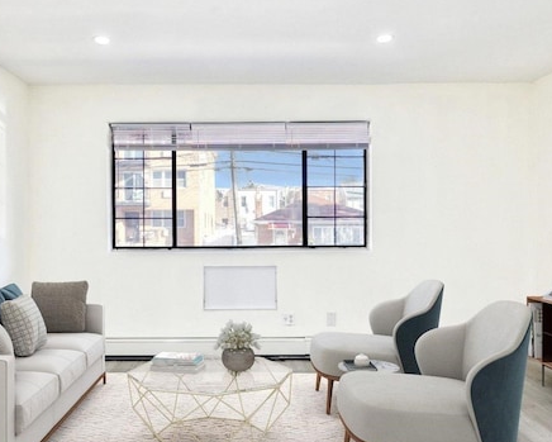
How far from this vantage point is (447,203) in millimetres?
6012

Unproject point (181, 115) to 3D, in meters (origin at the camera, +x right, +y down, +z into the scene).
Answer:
(-0.94, -1.04, 5.89)

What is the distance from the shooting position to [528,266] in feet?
19.7

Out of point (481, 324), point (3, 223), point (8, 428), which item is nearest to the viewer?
point (8, 428)

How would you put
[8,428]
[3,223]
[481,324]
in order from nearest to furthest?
[8,428] < [481,324] < [3,223]

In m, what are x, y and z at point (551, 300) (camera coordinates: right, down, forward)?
(2.14, 0.62, 4.76)

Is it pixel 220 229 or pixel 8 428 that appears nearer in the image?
pixel 8 428

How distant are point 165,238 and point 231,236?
66cm

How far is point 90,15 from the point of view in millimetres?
3890

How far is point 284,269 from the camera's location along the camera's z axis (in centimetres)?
593

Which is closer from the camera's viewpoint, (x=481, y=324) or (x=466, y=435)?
(x=466, y=435)

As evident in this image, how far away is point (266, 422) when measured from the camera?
12.7 ft

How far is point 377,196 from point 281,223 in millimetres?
992

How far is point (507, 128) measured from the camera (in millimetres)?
6037

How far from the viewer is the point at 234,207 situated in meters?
6.00

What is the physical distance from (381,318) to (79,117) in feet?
11.5

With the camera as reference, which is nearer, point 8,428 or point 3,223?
point 8,428

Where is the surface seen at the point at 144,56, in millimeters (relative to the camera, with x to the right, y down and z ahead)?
(-1074, -1346, 4841)

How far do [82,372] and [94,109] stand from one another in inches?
113

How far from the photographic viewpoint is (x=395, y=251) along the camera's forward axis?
5.98 m

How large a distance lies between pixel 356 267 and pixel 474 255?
117 centimetres

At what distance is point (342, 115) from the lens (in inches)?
236

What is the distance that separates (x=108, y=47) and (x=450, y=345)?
3.29 meters
